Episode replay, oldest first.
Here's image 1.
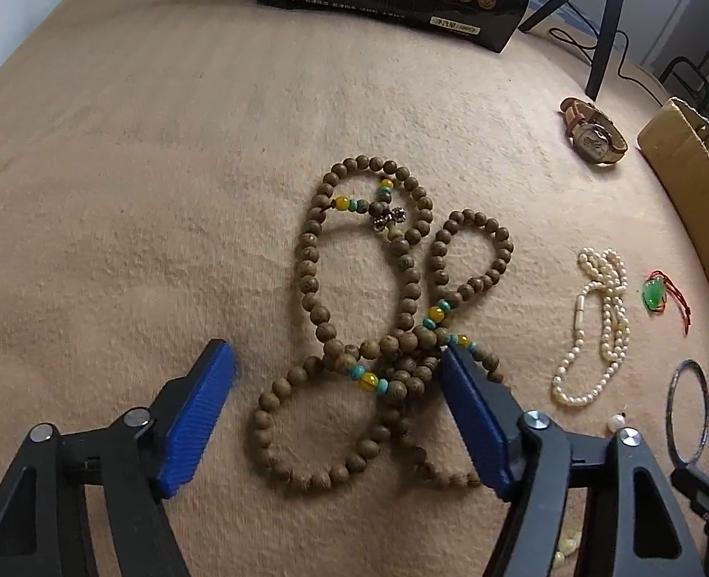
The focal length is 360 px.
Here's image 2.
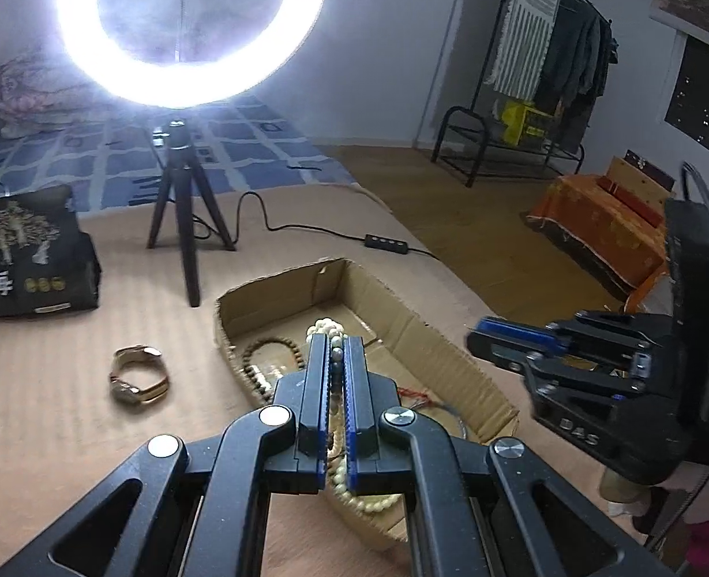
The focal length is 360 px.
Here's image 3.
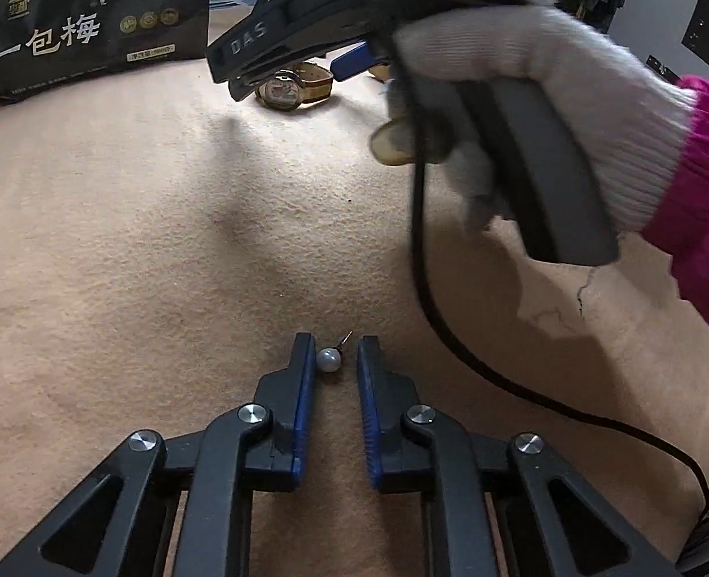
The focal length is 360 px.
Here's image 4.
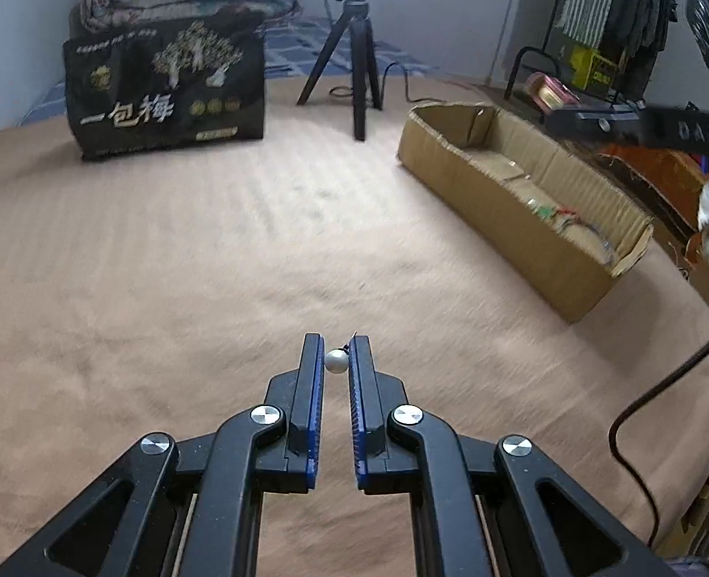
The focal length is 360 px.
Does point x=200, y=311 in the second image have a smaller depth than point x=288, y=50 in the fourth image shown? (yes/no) Yes.
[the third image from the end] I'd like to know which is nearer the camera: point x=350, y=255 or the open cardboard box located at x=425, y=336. The open cardboard box located at x=425, y=336.
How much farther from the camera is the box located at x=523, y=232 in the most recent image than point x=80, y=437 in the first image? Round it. 20 cm.
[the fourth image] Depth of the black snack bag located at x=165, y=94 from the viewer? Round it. 30 cm.
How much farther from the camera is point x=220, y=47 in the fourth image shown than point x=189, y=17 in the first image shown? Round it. 9 cm.
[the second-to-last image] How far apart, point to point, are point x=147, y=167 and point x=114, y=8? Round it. 20 cm.
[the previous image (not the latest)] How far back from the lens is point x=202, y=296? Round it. 13 cm.
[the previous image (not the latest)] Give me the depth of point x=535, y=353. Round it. 14 cm.
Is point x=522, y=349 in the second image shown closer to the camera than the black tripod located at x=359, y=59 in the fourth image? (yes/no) Yes.
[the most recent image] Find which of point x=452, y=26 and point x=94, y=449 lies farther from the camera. Point x=452, y=26.
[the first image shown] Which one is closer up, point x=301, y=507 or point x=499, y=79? Point x=301, y=507.
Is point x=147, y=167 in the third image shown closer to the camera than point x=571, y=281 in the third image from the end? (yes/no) Yes.
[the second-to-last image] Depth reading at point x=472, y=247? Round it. 17 cm.
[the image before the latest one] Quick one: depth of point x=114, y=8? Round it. 18 cm.
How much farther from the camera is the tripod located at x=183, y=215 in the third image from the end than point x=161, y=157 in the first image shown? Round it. 21 cm.
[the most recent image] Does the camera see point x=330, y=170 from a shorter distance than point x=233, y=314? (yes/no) No.
